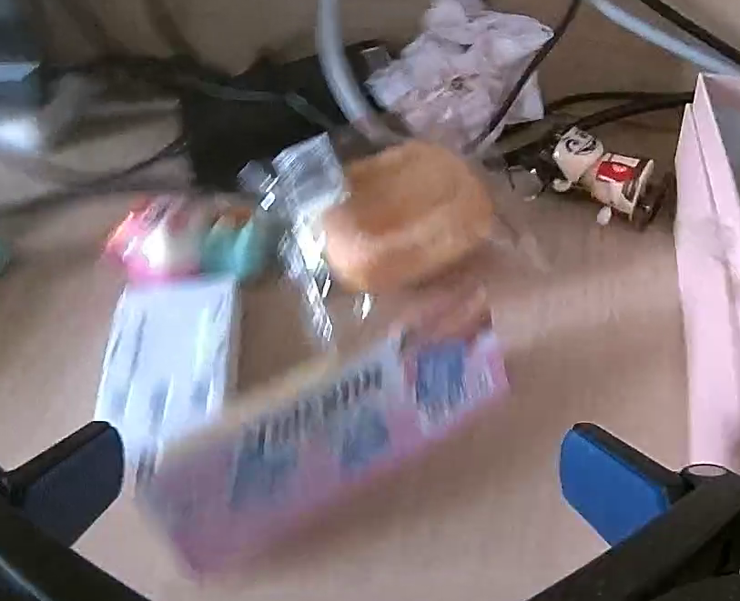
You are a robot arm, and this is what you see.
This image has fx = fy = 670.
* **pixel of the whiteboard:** not in this picture
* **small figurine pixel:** x=600, y=175
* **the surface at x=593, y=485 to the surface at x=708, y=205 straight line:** 0.143 m
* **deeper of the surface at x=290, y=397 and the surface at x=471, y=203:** the surface at x=471, y=203
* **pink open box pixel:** x=730, y=309
